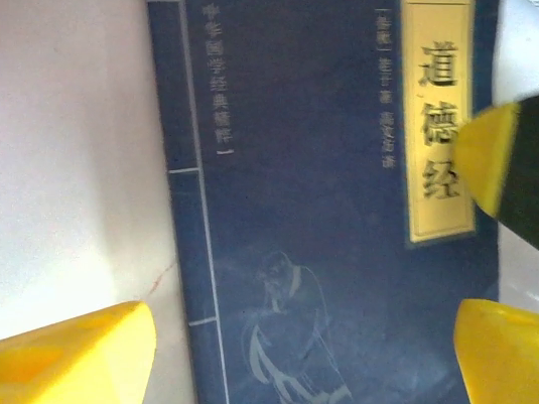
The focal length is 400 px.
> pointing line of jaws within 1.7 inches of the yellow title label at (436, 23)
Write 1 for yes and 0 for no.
0
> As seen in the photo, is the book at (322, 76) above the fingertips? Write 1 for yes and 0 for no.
1
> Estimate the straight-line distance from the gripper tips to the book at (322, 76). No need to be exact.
3 inches
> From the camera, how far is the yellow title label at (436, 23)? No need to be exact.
6 inches
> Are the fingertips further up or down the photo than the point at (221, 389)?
up
